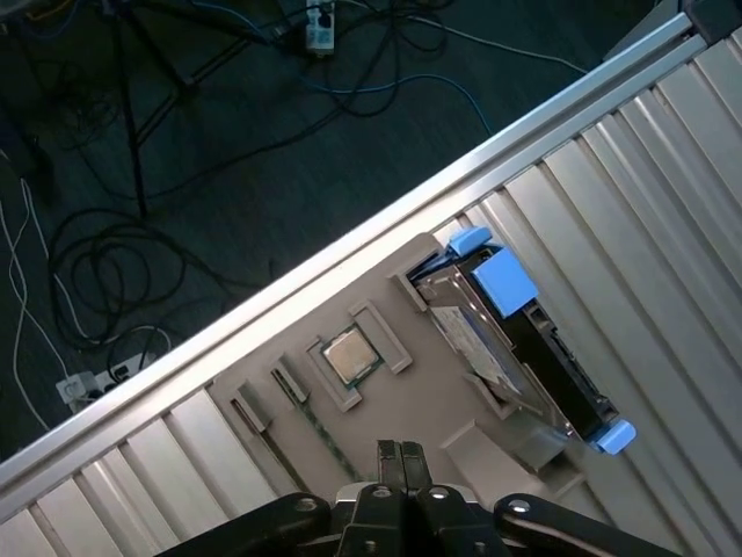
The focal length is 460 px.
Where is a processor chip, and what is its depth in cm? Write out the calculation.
Position in the image: (349, 353)
Edge pixels: (336, 336), (365, 374)
Size in the image = √((365 - 336)² + (374 - 336)²) = 48 px
Physical size ≈ 3.5 cm
Depth = focal length × physical size / size in the image = 460 × 3.5 / 48 = 33.5 cm
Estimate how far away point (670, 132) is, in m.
0.38
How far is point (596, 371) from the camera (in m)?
0.36
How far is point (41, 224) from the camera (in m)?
1.16
